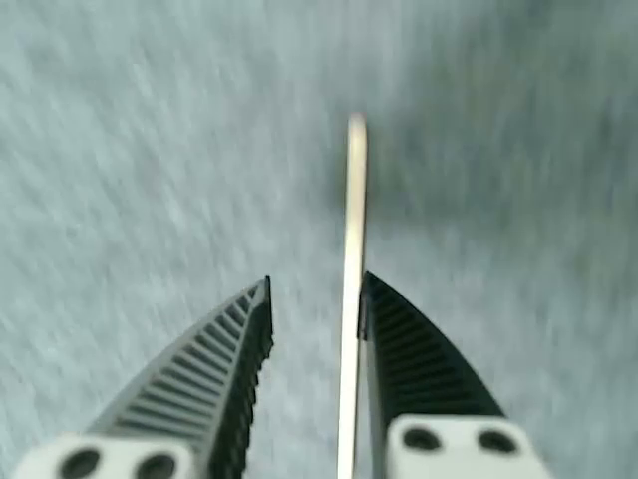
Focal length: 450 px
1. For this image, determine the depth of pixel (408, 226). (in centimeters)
15.2 centimeters
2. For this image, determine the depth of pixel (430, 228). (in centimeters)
15.0 centimeters
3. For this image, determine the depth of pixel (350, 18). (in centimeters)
14.0 centimeters
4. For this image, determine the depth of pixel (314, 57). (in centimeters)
14.5 centimeters
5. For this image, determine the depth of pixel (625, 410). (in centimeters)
14.9 centimeters
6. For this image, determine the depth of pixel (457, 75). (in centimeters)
13.7 centimeters
